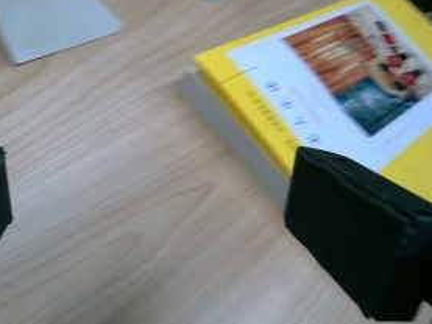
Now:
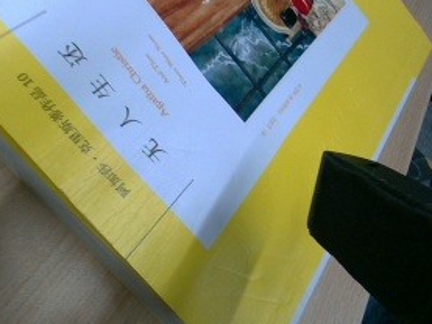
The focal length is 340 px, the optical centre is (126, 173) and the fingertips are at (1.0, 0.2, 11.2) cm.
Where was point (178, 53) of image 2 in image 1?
[327, 95]
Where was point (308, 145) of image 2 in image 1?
[417, 161]
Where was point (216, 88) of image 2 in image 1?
[352, 116]
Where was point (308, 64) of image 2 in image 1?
[413, 115]
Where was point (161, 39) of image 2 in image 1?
[317, 86]
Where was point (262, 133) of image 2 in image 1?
[381, 146]
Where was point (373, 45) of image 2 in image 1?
out of view
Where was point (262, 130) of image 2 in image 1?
[381, 145]
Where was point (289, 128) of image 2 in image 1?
[402, 148]
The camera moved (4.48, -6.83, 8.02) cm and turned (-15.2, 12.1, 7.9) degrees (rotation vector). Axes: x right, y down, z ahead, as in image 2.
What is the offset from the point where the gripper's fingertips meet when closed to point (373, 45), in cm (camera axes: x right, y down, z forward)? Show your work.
Same point in image 1: out of view, so can't triangulate
Estimated depth ≈ 17.5 cm
Right of the camera ≈ 12.9 cm
Down from the camera ≈ -6.6 cm
Offset = (right, down, depth) - fingertips = (12.9, -6.6, 17.5) - (1.0, 0.2, 11.2) = (11.9, -6.8, 6.3) cm
Between the fingers? no
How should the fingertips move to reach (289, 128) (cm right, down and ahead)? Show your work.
Same point in image 1: (402, 148)
Lens distortion: small
Corrected for the turn = (402, 148) rotated by (15.2, -12.1, -7.9) degrees = (301, 32)
Shift in y = 32 - 128 = -96 px
Pixels from centre = 32 - 173 = -141 px
Depth = (focal length × move down - pixels from centre × move ahead) / shift = (340 × (-6.83) - (-141) × 8.02) / (-96) = (-2322.2 - (-1130.82)) / (-96) = -1191.38 / (-96) = 12.4 cm
Right of the camera = (x - centre x) × depth / focal length = (289 - 126) × 12.4 / 340 = 5.9 cm
Down from the camera = (y - centre y) × depth / focal length = (128 - 173) × 12.4 / 340 = -1.6 cm
Offset = (right, down, depth) - fingertips = (5.9, -1.6, 12.4) - (1.0, 0.2, 11.2) = (4.9, -1.8, 1.2) cm
Between the fingers? no
